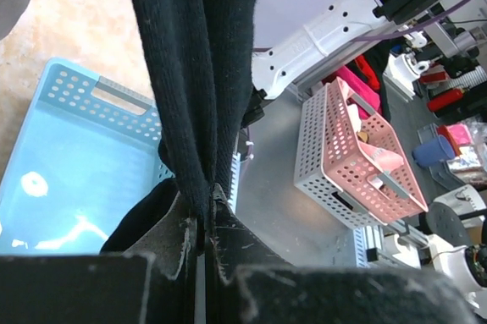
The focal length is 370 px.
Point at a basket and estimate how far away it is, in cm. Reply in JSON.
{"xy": [336, 171], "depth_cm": 68.3}
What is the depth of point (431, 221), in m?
1.571
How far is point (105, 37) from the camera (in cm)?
62.8
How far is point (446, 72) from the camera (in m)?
4.608
